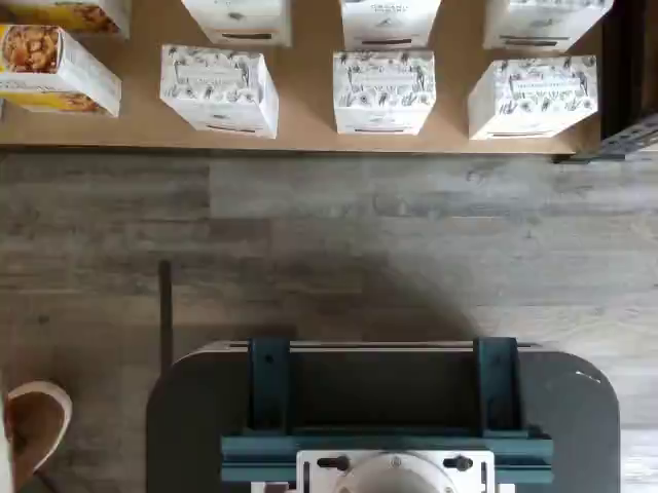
Input: Find a dark mount. Give the pixel, then the depth in metres.
Output: 380,411, 0.662 metres
Input: Give me the depth of the spot at 130,455. Give it in metres.
Output: 1.012
Input: Estimate the real-world distance between the spot at 74,252 and the spot at 433,326. Give it in metres.
Output: 0.596
